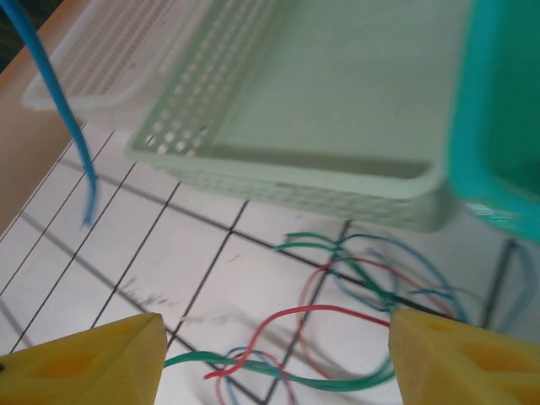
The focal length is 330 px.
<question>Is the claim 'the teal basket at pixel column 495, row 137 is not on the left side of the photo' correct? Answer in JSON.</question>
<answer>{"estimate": "yes"}</answer>
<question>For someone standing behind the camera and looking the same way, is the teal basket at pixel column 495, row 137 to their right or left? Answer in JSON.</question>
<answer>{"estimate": "right"}</answer>
